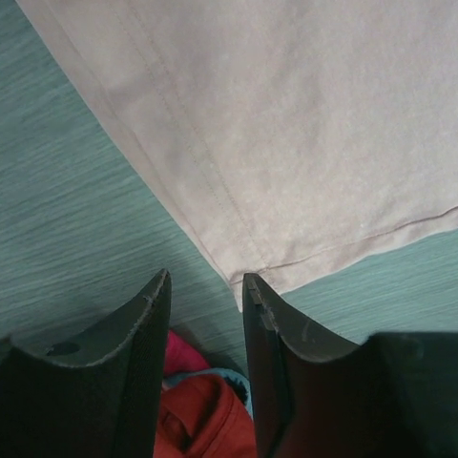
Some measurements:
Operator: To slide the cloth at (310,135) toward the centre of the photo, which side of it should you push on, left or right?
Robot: right
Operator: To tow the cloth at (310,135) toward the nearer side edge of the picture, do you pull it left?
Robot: no
